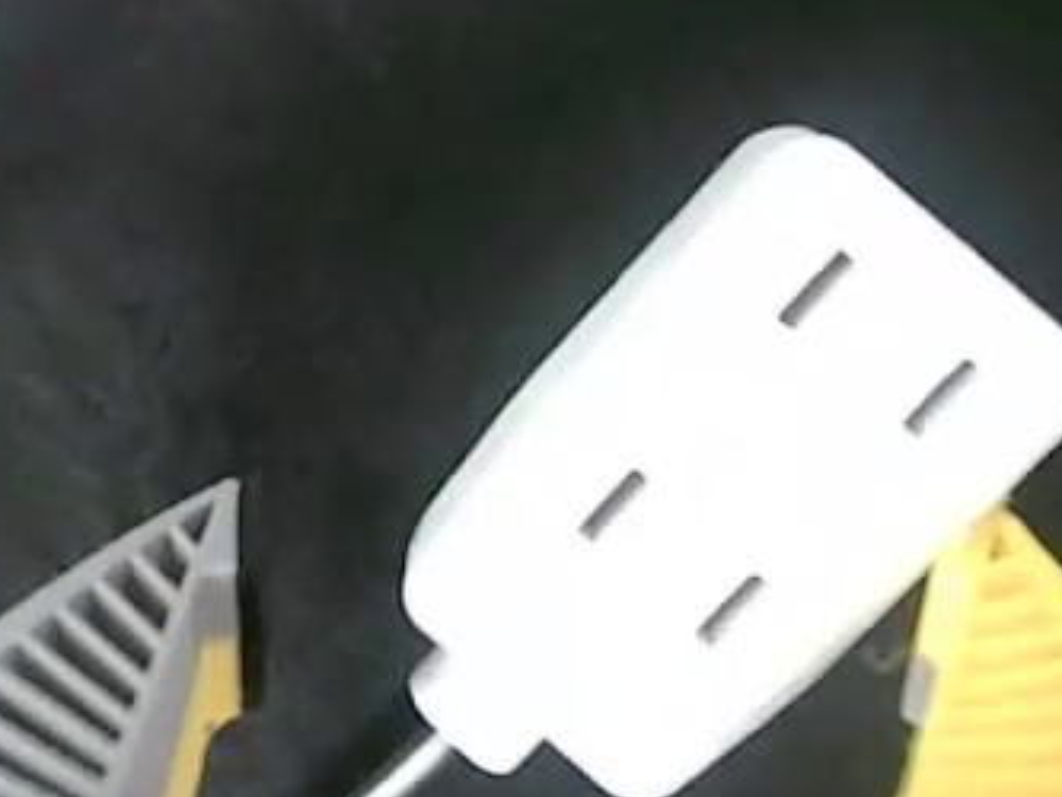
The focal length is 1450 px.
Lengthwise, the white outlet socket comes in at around 6 centimetres.
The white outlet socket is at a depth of 11 centimetres.
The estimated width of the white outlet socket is 3 centimetres.
